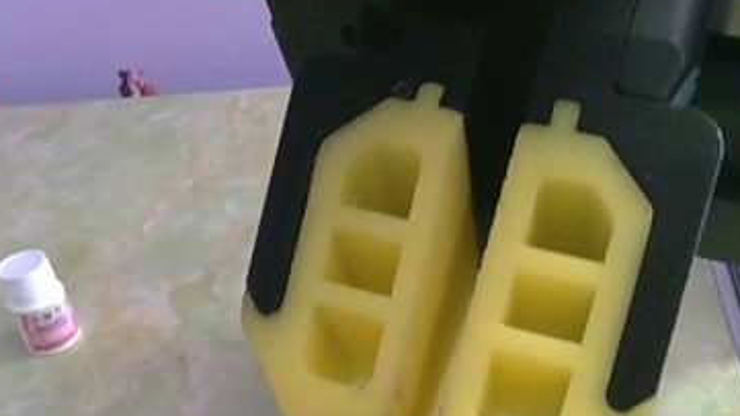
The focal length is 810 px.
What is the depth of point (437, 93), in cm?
11.5
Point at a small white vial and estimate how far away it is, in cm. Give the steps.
Pixel: (35, 306)
Edge pixels: (13, 253), (61, 350)
Size in pixels = √((61 - 13)² + (350 - 253)²) = 108 px
Real size ≈ 5.7 cm
Distance = focal length × real size / size in pixels = 810 × 5.7 / 108 = 42.8 cm
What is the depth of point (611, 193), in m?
0.105
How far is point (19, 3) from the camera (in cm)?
73.3
